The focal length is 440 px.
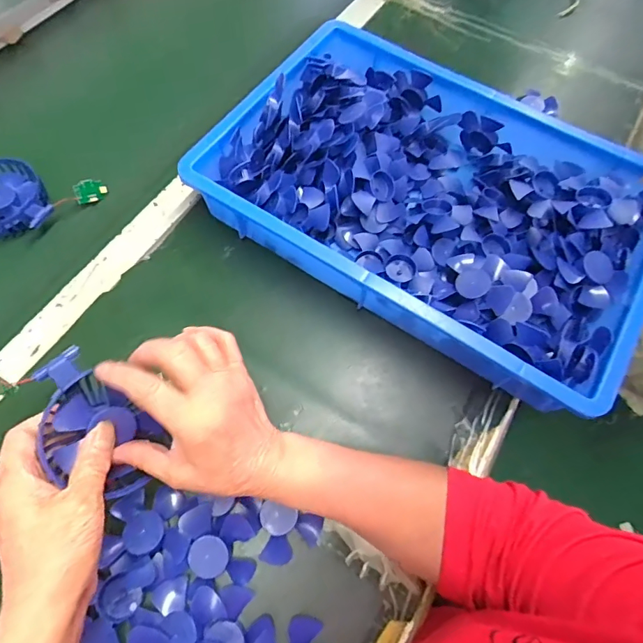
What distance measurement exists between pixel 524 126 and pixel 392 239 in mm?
186

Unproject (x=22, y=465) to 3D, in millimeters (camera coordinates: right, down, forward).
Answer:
(-188, 91, 284)

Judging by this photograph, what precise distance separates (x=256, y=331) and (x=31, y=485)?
0.752ft

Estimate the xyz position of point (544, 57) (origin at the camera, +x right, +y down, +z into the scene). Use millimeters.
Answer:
(298, -352, 565)

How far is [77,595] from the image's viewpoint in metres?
0.262

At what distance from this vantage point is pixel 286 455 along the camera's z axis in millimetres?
328

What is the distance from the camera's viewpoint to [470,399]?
0.415 meters

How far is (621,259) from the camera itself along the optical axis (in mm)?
406

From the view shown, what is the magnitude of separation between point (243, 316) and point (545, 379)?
288 mm

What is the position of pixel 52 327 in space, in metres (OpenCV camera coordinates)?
(-0.260, 0.005, 0.430)

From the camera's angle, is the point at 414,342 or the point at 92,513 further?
the point at 414,342

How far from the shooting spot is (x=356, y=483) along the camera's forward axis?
0.324 metres

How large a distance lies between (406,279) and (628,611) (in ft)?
0.972

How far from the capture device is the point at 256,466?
1.024ft

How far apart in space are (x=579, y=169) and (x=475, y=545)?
38.1 cm

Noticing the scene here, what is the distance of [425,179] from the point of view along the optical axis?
0.491 meters

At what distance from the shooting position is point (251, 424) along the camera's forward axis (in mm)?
315

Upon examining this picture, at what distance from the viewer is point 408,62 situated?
1.620 feet

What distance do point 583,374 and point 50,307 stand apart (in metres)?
0.500

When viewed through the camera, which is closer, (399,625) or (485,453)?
(399,625)

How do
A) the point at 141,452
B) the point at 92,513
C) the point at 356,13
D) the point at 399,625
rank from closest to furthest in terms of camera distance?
the point at 92,513
the point at 141,452
the point at 399,625
the point at 356,13

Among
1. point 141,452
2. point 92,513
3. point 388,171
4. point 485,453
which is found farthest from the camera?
point 388,171

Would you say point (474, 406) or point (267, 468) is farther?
point (474, 406)
